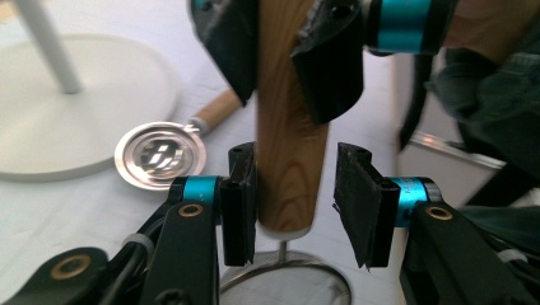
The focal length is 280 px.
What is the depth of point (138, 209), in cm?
22.5
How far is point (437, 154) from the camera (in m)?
1.25
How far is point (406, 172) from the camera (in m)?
1.16
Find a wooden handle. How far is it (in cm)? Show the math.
Pixel: (223, 104)
Edge pixels: (208, 103), (222, 120)
Apparent span = √((222 − 208)² + (120 − 103)²) = 22 px
Physical span ≈ 2.2 cm
Depth = focal length × physical span / apparent span = 280 × 2.2 / 22 = 28.0 cm
